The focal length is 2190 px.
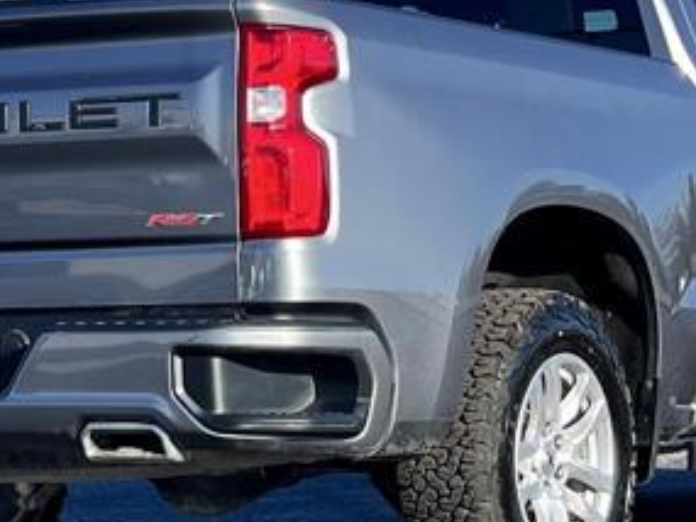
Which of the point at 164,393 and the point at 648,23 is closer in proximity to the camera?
the point at 164,393

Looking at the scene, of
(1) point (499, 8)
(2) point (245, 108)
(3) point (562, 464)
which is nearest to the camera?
(2) point (245, 108)

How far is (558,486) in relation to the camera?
568cm

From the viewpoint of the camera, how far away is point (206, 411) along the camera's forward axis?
4840mm

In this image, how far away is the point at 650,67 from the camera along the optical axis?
20.3 feet

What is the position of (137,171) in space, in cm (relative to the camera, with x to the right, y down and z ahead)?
(-47, -20, 492)

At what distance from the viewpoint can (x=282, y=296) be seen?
480 centimetres

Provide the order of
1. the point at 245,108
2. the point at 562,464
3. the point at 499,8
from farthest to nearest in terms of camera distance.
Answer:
the point at 499,8 > the point at 562,464 > the point at 245,108

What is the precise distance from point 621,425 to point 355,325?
128 centimetres

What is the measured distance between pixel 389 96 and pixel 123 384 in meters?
0.89

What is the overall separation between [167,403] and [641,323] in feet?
5.77

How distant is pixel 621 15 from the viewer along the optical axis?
6563 mm

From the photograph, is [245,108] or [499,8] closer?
[245,108]

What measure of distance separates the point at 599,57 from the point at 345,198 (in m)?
1.31

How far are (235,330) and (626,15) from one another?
2249 millimetres

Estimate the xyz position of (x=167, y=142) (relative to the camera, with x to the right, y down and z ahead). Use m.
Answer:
(-0.40, -0.26, 4.89)

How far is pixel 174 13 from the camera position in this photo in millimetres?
4886

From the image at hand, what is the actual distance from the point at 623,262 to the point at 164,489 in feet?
4.65

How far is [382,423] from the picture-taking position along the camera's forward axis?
16.2 ft

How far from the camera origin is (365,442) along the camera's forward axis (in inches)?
193

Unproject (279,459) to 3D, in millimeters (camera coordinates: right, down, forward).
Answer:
(-154, 448, 4944)

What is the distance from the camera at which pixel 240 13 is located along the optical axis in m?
4.84
